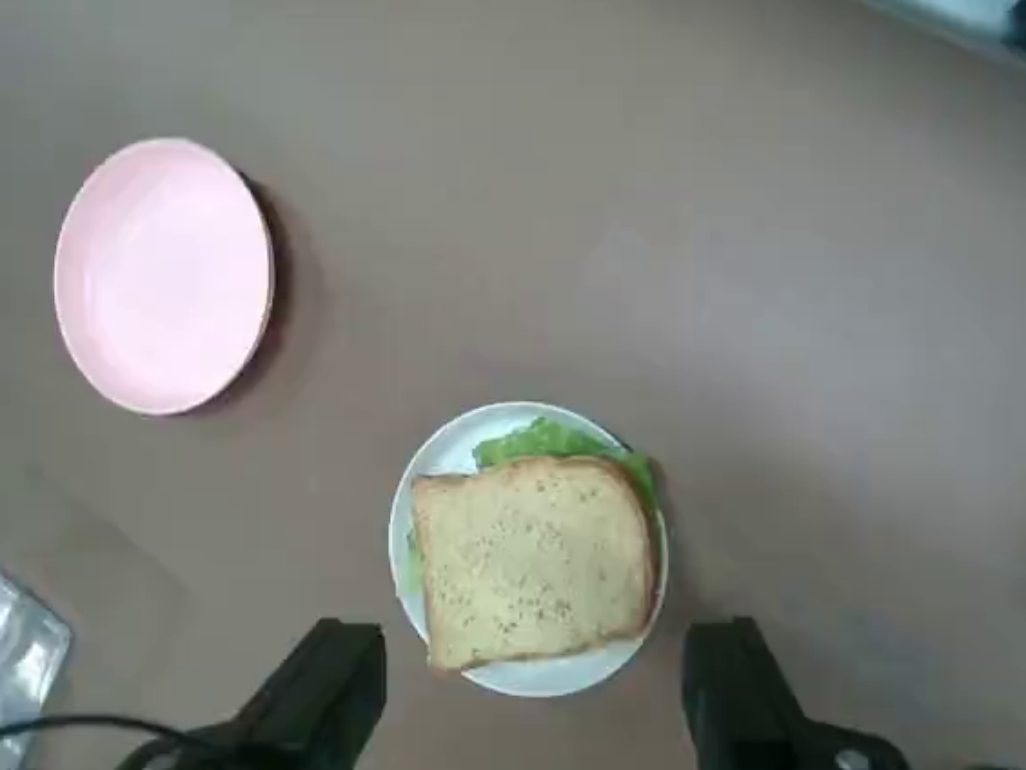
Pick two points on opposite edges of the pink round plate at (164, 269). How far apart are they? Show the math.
True size ≈ 20.0 cm
Edge pixels: (164, 138), (164, 413)
Size in pixels = 413 - 138 = 275 px
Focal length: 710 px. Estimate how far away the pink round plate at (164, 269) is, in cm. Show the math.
Distance from the camera = focal length · true size / size in pixels = 710 · 20.0 / 275 = 51.6 cm
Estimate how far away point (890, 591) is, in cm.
39.5
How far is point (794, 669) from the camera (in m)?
0.411
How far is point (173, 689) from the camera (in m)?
0.545
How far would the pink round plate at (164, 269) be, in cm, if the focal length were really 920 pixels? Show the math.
Distance from the camera = focal length · true size / size in pixels = 920 · 20.0 / 275 = 66.9 cm
